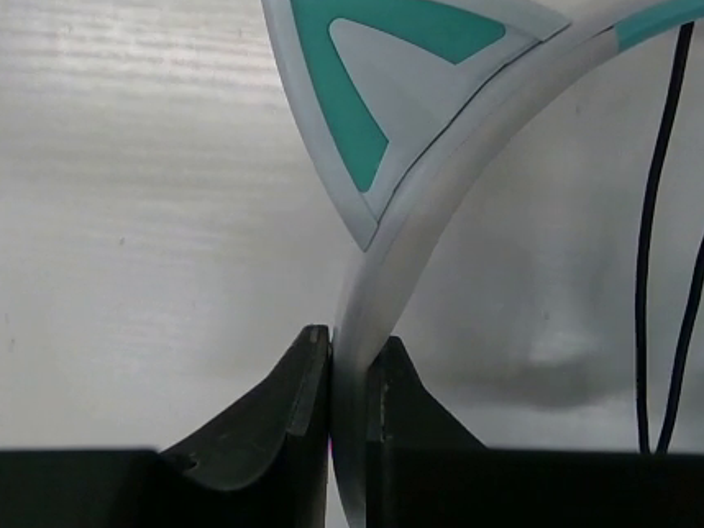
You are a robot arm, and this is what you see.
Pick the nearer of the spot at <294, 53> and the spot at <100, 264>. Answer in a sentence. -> The spot at <294, 53> is closer to the camera.
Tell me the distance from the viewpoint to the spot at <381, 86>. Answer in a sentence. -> I'd say 4.4 in.
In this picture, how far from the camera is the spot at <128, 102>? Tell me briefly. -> About 8.0 in.
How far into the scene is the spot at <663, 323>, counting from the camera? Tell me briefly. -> Estimated at 8.7 in.
